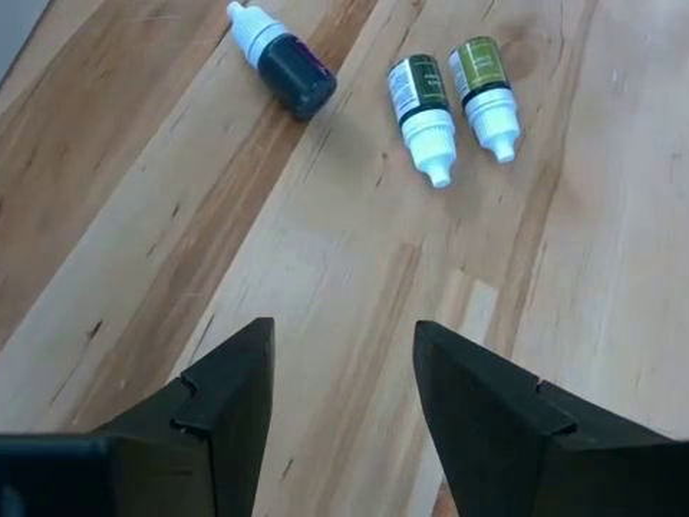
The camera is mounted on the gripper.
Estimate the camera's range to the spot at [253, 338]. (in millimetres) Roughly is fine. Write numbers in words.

Ninety millimetres

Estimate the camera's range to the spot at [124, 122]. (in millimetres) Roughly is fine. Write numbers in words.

One hundred fifty-four millimetres

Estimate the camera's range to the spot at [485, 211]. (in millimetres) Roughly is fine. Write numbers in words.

One hundred eighty-three millimetres

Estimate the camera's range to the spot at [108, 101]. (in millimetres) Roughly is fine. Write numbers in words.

One hundred fifty-five millimetres

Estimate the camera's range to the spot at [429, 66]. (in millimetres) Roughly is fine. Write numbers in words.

One hundred seventy-four millimetres

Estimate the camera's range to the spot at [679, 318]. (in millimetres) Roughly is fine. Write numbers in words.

One hundred ninety-two millimetres

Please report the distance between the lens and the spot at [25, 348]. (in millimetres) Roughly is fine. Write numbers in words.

One hundred twenty-five millimetres

